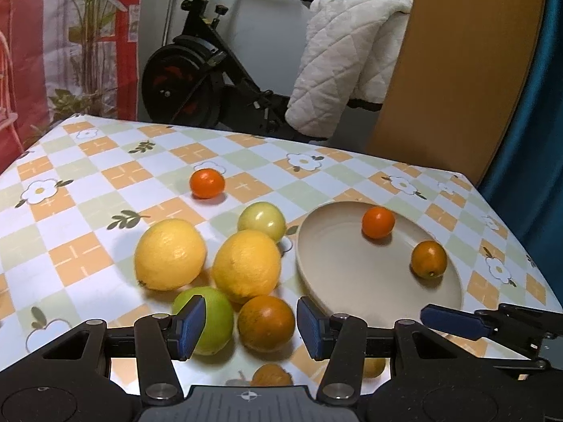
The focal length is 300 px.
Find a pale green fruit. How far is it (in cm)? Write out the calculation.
Position in the image: (262, 221)
Opposite edges: (241, 212), (286, 227)
Size in pixels = √((286 - 241)² + (227 - 212)²) = 47 px
Actual size ≈ 4.6 cm
Distance from the camera = focal length × actual size / size in pixels = 300 × 4.6 / 47 = 29.4 cm
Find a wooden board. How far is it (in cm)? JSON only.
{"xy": [458, 61], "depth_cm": 45.8}
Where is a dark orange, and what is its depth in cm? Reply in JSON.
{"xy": [266, 324], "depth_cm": 19.9}
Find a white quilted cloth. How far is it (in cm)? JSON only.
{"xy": [341, 61], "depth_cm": 69.1}
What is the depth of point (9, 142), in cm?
63.7
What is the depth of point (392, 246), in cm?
32.7
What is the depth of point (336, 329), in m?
0.11
